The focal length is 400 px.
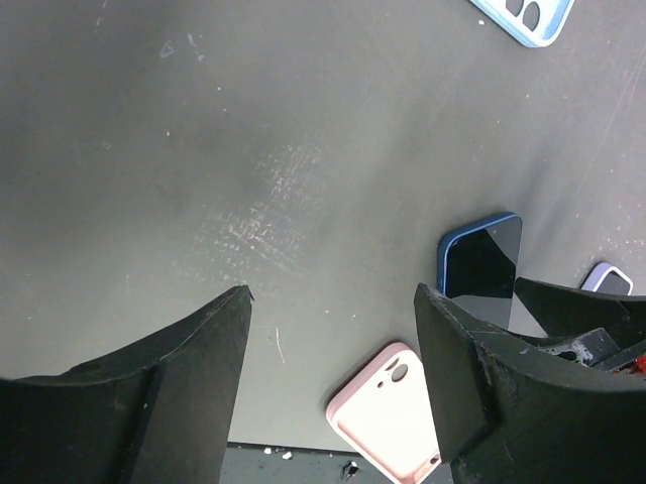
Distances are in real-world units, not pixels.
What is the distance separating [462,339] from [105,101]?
151 mm

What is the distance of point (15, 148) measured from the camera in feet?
0.465

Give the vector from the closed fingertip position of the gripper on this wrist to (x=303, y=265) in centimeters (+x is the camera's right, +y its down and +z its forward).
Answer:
(-1.5, -0.6, 6.9)

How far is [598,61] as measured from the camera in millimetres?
271

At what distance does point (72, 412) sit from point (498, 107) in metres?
0.260

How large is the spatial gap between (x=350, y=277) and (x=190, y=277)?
0.305 feet

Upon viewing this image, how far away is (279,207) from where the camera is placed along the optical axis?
0.652 ft

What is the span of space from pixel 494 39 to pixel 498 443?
8.81 inches

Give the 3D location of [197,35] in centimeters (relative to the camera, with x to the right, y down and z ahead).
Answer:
(-5.2, -8.2, 15.5)

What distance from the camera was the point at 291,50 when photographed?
17.4 cm

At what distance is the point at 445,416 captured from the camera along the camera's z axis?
10.7cm

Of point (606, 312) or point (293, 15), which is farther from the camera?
point (606, 312)

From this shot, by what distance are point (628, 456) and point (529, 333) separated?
1.162ft

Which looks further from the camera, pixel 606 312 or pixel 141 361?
pixel 606 312

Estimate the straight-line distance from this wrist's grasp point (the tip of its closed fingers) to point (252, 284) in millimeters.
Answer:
71

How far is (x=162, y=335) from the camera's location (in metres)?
0.095

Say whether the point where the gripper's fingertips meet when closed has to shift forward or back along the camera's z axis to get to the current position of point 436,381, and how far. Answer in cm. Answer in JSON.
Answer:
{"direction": "back", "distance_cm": 3.4}

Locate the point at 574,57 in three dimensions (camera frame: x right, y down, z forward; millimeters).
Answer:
(164, -123, 260)

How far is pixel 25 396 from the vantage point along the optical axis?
0.045m

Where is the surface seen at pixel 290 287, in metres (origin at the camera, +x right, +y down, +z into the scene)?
(-0.021, 0.025, 0.220)

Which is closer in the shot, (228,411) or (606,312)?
(228,411)

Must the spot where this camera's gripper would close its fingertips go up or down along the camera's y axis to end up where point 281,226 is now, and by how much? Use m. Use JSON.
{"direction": "up", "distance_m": 0.028}

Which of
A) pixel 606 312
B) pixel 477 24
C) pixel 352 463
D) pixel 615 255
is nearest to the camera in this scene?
pixel 477 24

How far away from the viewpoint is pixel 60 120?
14.5 cm

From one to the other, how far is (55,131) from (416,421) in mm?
315

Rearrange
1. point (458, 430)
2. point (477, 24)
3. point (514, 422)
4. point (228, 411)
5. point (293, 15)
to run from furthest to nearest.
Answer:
point (477, 24) → point (293, 15) → point (228, 411) → point (458, 430) → point (514, 422)

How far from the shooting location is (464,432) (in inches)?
3.58
